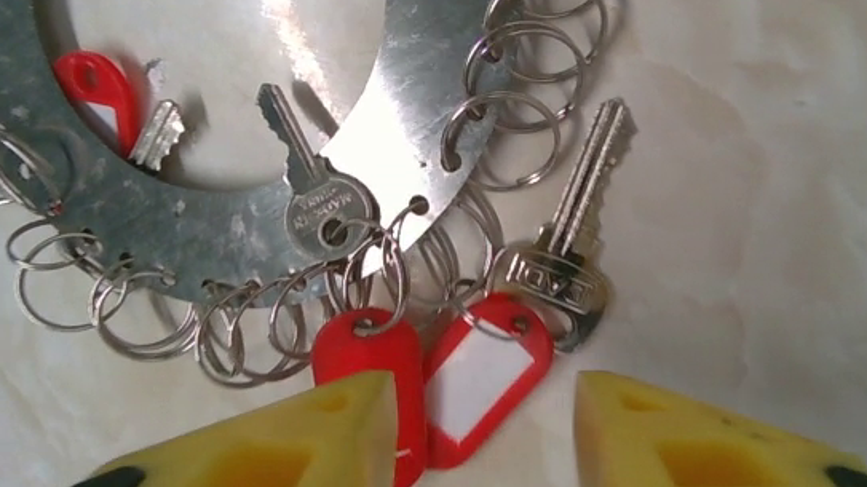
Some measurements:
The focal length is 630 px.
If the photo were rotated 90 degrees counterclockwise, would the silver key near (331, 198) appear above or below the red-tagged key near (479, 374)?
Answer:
below
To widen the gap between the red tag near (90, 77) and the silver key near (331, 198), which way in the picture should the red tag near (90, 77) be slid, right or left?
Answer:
left
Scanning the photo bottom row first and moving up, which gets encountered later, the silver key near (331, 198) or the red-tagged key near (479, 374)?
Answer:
the silver key
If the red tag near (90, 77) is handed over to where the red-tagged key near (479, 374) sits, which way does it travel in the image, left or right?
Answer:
right
